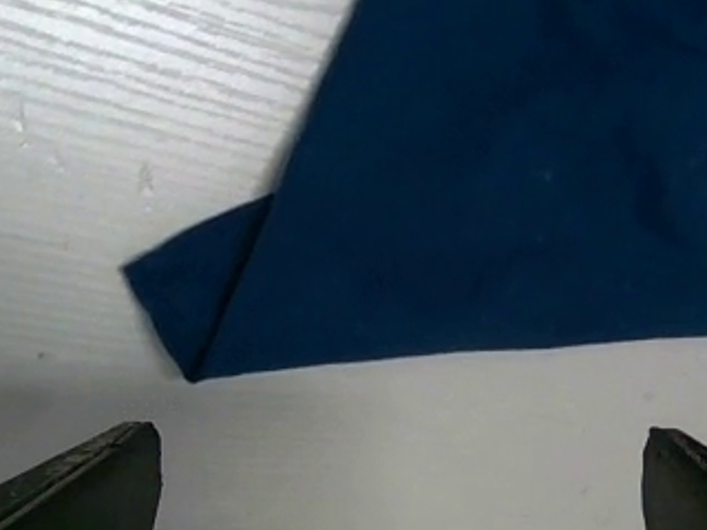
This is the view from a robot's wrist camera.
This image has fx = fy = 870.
Relative to the camera, point (458, 199) sits at a depth of 264 millimeters.
Of point (621, 237) and point (345, 288), the one in front from the camera's view is point (345, 288).
By my estimate, point (312, 177) is 244 millimeters from the camera.
Point (286, 115) lies at roughly 245 millimeters from the camera.
The estimated distance from point (286, 115) to point (312, 177) is 18 millimeters.
Looking through the camera, point (575, 383) is about 303 millimeters away.
The distance from the camera to point (513, 18) is 265 millimeters.
